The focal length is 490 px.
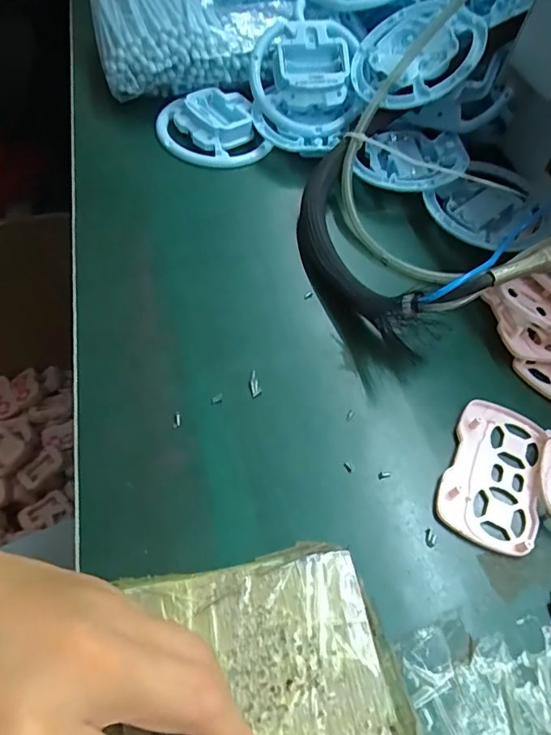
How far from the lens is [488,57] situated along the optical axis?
393 mm

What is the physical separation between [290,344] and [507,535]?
0.168 m

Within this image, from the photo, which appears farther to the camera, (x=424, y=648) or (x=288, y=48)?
(x=288, y=48)

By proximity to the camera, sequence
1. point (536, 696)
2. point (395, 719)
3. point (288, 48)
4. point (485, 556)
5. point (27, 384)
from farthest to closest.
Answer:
point (27, 384), point (288, 48), point (485, 556), point (536, 696), point (395, 719)

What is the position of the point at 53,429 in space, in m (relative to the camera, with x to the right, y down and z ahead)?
(-0.429, 0.120, 0.938)

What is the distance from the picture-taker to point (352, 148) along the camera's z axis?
15.80 inches

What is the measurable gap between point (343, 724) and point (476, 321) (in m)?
0.255

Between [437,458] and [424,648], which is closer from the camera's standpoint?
[424,648]

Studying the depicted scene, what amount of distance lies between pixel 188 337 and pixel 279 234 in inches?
4.87

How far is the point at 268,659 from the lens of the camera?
0.676 ft

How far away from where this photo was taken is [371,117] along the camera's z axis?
0.403 metres

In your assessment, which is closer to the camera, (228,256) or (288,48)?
(228,256)

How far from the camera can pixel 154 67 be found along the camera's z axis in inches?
17.21

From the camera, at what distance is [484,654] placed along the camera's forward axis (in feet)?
0.774

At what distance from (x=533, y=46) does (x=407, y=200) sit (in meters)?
0.132

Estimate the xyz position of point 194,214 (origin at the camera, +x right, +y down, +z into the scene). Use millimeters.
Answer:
(-62, -118, 376)

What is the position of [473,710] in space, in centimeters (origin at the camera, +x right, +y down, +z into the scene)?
(9.1, 15.7, 22.3)

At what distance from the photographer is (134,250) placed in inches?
13.55

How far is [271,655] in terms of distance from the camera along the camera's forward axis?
207 mm

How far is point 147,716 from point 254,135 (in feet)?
1.415

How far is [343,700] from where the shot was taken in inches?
7.90

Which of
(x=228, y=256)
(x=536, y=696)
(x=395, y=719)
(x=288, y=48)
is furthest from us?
(x=288, y=48)

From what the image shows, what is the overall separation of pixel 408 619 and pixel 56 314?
828 mm
